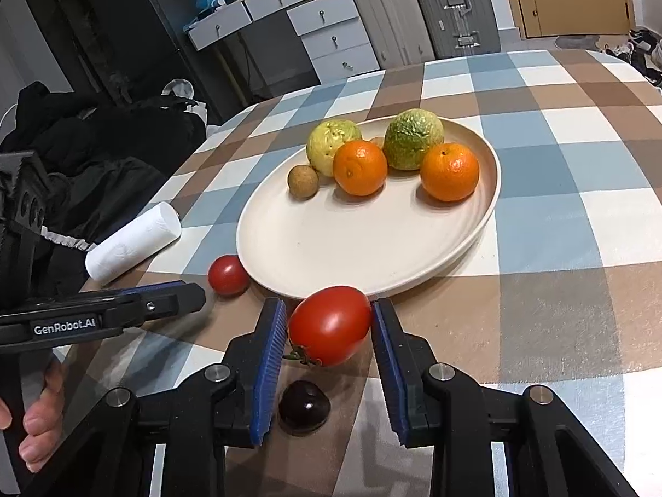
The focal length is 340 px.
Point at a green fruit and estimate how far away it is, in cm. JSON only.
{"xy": [416, 129], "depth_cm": 23.2}
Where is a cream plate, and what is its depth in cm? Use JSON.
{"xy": [382, 243], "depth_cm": 21.8}
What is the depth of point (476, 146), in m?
0.225
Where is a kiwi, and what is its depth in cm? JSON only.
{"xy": [303, 181], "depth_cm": 27.7}
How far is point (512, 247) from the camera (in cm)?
17.7
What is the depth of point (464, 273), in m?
0.179
